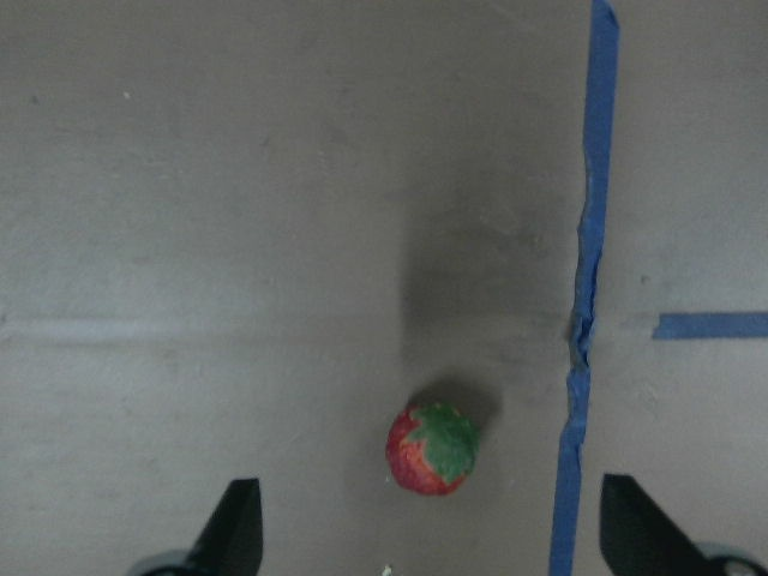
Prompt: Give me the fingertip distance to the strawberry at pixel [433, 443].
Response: 28 millimeters.

